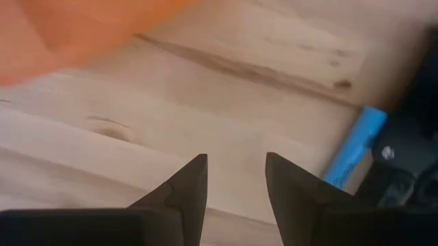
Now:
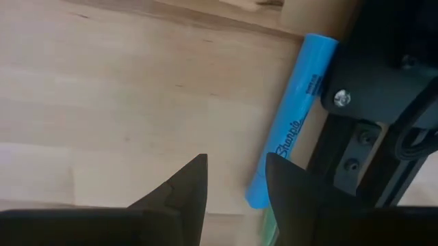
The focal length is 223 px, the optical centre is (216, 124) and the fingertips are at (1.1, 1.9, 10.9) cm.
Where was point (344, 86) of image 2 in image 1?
[390, 144]
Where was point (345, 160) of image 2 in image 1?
[386, 197]
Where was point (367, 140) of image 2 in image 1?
[403, 185]
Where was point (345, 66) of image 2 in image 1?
[392, 132]
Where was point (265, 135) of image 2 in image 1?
[323, 169]
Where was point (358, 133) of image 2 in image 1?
[398, 179]
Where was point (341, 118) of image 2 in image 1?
[384, 166]
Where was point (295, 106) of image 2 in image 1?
[351, 153]
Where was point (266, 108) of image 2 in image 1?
[328, 151]
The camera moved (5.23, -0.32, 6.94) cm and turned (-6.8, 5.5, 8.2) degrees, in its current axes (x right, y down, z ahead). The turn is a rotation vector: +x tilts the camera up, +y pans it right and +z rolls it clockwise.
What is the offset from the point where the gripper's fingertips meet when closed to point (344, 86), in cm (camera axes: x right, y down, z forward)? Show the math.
Same point in image 1: (390, 144)
Lens distortion: small, but there's too little parallax to triangulate reliably
Depth ≈ 12.3 cm
Right of the camera = (x − centre x) × depth ÷ focal length = (344 − 216) × 12.3 ÷ 223 = 7.1 cm
Down from the camera = (y − centre y) × depth ÷ focal length = (86 − 124) × 12.3 ÷ 223 = -2.1 cm
From the fingertips = (right, down, depth) − fingertips = (7.1, -2.1, 12.3) − (1.1, 1.9, 10.9) = (6.0, -4.0, 1.4) cm
Is that point where the fingertips would close? no
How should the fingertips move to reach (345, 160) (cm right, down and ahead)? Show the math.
Same point in image 1: (386, 197)
Lens distortion: small, but there's too little parallax to triangulate reliably
Depth ≈ 14.5 cm
Right of the camera = (x − centre x) × depth ÷ focal length = (345 − 216) × 14.5 ÷ 223 = 8.4 cm
Down from the camera = (y − centre y) × depth ÷ focal length = (160 − 124) × 14.5 ÷ 223 = 2.3 cm
From the fingertips = (right, down, depth) − fingertips = (8.4, 2.3, 14.5) − (1.1, 1.9, 10.9) = (7.3, 0.4, 3.6) cm
Is that point where the fingertips would close? no
